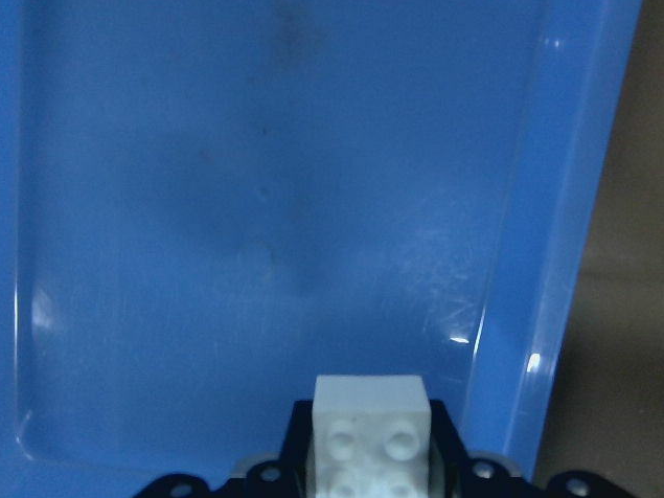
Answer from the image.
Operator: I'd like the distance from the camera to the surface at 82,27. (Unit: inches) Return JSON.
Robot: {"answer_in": 7.4}
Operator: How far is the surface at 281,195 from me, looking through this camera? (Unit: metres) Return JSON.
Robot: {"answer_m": 0.199}
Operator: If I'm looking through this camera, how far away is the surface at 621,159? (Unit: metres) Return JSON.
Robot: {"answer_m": 0.196}
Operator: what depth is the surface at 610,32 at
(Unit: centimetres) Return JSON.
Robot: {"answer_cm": 16.8}
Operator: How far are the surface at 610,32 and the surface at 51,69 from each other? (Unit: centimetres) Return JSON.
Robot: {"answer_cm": 21.0}
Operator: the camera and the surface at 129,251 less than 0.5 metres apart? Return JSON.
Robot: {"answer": true}
